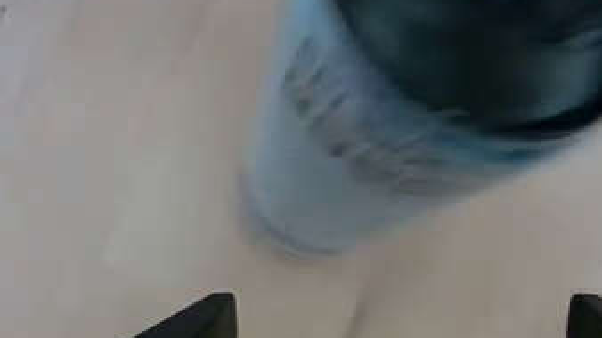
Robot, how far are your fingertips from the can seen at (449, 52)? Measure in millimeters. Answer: 49 millimeters.
